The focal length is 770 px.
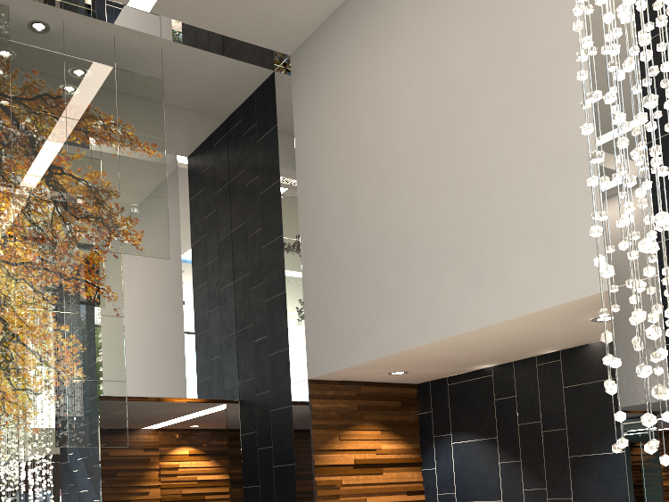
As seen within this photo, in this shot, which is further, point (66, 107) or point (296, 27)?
point (296, 27)

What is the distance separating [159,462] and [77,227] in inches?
188

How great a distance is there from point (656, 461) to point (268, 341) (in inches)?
171

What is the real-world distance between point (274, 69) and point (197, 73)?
2.49 ft

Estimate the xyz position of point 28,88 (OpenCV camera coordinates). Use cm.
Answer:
(-256, -132, 682)

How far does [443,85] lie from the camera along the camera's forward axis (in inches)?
238

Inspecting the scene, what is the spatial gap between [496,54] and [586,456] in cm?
301

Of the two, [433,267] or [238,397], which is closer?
[433,267]

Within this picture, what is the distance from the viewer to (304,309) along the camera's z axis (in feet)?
23.6

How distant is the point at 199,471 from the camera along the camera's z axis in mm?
10584

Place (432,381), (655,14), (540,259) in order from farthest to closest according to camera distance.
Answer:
(432,381) > (540,259) > (655,14)

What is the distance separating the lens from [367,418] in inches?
285

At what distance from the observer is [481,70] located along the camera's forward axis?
226 inches

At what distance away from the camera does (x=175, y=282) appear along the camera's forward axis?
26.4 feet

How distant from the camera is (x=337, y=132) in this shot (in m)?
7.13

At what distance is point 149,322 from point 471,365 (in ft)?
10.6

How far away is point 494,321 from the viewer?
5230 millimetres

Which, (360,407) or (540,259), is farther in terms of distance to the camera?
(360,407)

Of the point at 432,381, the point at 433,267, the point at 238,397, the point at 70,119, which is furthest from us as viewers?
the point at 238,397

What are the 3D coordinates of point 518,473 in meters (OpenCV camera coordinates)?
(1.60, 1.89, 6.45)

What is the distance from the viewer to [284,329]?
294 inches

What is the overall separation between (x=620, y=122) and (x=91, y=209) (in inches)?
195

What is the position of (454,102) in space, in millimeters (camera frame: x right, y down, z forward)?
(845, -1017, 5913)
